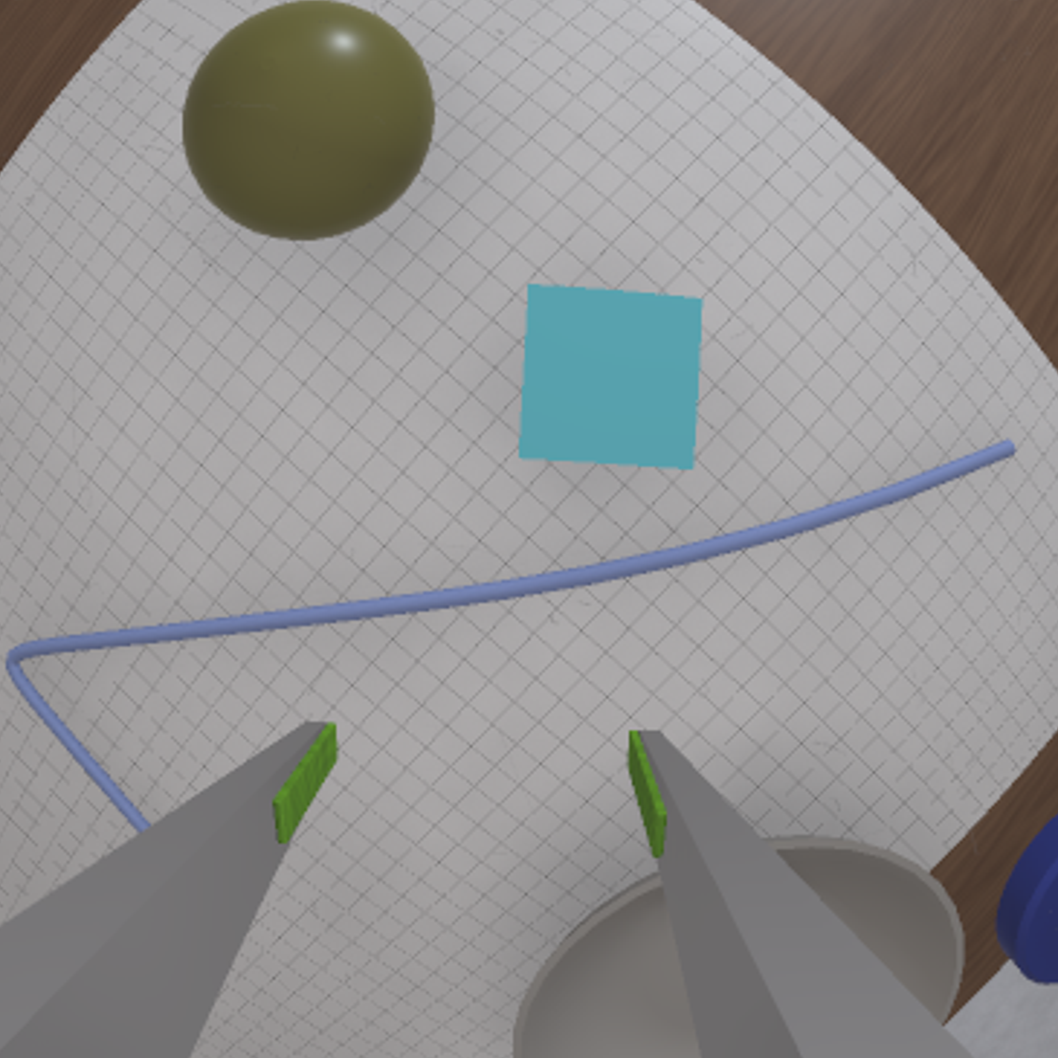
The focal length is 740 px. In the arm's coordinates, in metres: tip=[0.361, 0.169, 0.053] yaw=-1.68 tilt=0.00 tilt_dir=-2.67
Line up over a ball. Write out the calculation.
Ball: pixel (308, 120)
Going straight down, the gripper lands at: (495, 656)
Gap right in the image ≈ -0.040 m
Gap up in the image ≈ 0.136 m
Image right, in the arm's axes = (cos(yaw), sin(yaw)) = (cos(-1.68), sin(-1.68)) = (-0.109, -0.994)
Image up, in the arm's axes = (-sin(yaw), cos(yaw)) = (0.994, -0.109)
Move = gap right × image right + gap up × image up = -0.040 × (-0.109, -0.994) + 0.136 × (0.994, -0.109) = (0.140, 0.025) m
New position = tip + move = (0.361, 0.169) + (0.140, 0.025) = (0.501, 0.194) m
Length of the move = √(0.140² + 0.025²) = 0.142 m
Lined up to begin with (within 0.02 m)? 0.142 ≥ 0.02, so no
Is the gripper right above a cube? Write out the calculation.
Cube: pixel (610, 378)
Going straight down, the gripper lands at: (495, 656)
Gap right in the image ≈ 0.028 m
Gap up in the image ≈ 0.079 m
Image right, in the arm's axes = (cos(yaw), sin(yaw)) = (cos(-1.68), sin(-1.68)) = (-0.109, -0.994)
Image up, in the arm's axes = (-sin(yaw), cos(yaw)) = (0.994, -0.109)
Move = gap right × image right + gap up × image up = 0.028 × (-0.109, -0.994) + 0.079 × (0.994, -0.109) = (0.075, -0.036) m
New position = tip + move = (0.361, 0.169) + (0.075, -0.036) = (0.436, 0.133) m
Length of the move = √(0.075² + (-0.036)²) = 0.083 m
Lined up (within 0.02 m)? 0.083 ≥ 0.02, so no
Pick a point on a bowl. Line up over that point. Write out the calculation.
Bowl: pixel (636, 1018)
Going straight down, the gripper lands at: (495, 656)
Gap right in the image ≈ 0.053 m
Gap up in the image ≈ -0.142 m
Image right, in the arm's axes = (cos(yaw), sin(yaw)) = (cos(-1.68), sin(-1.68)) = (-0.109, -0.994)
Image up, in the arm's axes = (-sin(yaw), cos(yaw)) = (0.994, -0.109)
Move = gap right × image right + gap up × image up = 0.053 × (-0.109, -0.994) + (-0.142) × (0.994, -0.109) = (-0.147, -0.037) m
New position = tip + move = (0.361, 0.169) + (-0.147, -0.037) = (0.214, 0.132) m
Length of the move = √((-0.147)² + (-0.037)²) = 0.152 m
Lined up to begin with (within 0.02 m)? 0.152 ≥ 0.02, so no
